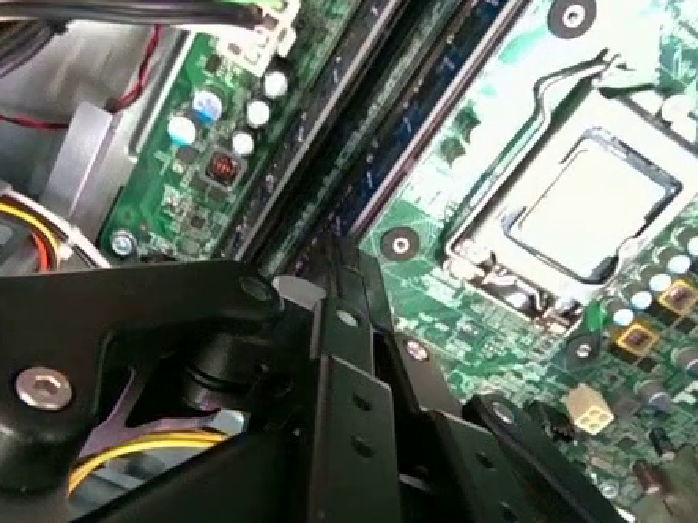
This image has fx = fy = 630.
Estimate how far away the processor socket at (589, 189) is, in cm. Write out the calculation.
Actual span ≈ 6.5 cm
Edges: (504, 303), (645, 116)
Span in pixels = √((645 - 504)² + (303 - 116)²) = 234 px
Distance = focal length · actual span / span in pixels = 630 · 6.5 / 234 = 17.5 cm
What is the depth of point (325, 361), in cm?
10.2
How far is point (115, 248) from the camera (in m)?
0.193
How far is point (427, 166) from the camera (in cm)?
17.9
